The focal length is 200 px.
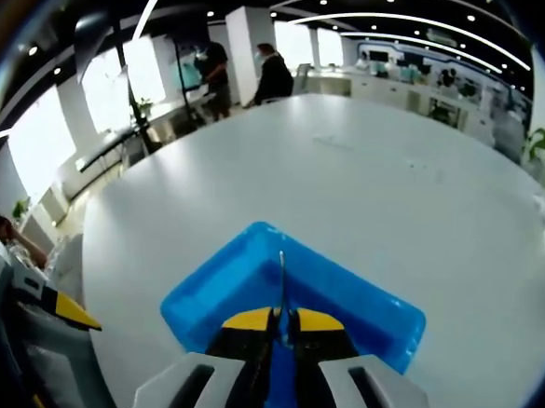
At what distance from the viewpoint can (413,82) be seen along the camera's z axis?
294.8cm

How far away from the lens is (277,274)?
192 mm

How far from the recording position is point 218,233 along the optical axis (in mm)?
256

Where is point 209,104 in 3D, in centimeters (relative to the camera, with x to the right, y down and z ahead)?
(-72.2, -112.3, 195.8)

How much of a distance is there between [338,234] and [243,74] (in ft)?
12.140

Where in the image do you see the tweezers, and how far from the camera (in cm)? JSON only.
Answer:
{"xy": [281, 271], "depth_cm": 18.7}

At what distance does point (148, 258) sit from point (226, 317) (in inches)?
6.13

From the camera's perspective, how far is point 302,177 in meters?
0.328

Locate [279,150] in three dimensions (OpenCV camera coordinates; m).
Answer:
(0.016, -0.117, 0.423)

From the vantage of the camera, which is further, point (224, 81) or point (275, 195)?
point (224, 81)

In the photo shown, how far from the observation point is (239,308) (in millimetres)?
169

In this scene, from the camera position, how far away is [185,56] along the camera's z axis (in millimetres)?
1254

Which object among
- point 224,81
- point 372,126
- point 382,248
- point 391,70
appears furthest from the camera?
point 391,70

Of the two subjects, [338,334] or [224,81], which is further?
[224,81]

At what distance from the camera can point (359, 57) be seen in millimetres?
3601

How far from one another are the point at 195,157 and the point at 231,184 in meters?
0.197

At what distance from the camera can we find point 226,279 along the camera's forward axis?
172mm

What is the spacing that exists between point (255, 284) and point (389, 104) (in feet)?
8.116
